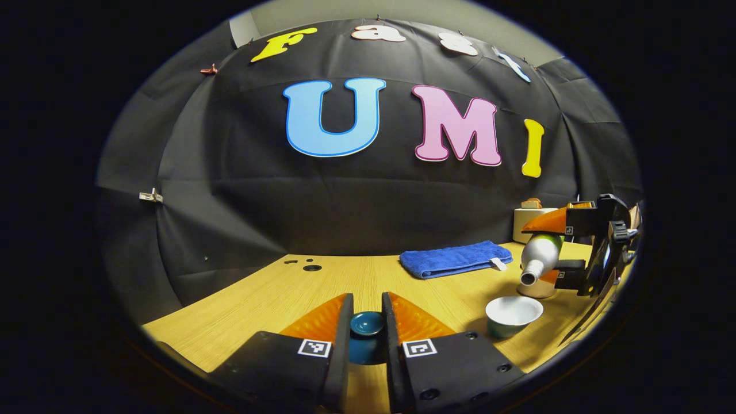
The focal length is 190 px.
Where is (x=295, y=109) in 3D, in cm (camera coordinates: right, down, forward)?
(-22.3, -35.7, 46.7)

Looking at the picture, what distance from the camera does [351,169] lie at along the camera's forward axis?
54.4 centimetres

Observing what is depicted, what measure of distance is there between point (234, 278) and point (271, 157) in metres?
0.51

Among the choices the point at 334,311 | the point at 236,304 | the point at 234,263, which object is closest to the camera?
the point at 334,311

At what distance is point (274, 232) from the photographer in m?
0.58

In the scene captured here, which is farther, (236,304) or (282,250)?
(282,250)

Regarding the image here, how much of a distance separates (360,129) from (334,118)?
88 mm

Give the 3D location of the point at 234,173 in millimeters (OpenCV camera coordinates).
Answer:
(-445, -139, 493)

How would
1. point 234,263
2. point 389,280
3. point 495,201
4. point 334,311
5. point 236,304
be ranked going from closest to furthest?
point 334,311, point 236,304, point 389,280, point 234,263, point 495,201

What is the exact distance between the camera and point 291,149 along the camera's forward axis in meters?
0.51

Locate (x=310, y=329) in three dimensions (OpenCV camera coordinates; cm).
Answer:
(-3.3, 7.9, 8.2)

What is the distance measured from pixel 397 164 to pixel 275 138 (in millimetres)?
396

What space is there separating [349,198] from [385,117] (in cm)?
31.7

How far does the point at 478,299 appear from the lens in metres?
0.26

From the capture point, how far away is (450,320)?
0.698 feet

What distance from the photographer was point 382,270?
49.3 centimetres

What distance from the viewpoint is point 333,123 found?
0.50 metres

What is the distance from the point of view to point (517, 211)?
2.012 feet

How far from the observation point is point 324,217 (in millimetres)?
581

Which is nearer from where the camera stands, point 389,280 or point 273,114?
point 389,280

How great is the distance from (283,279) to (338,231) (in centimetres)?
25.8

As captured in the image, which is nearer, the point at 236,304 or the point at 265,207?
the point at 236,304

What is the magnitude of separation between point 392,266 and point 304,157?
1.504 ft
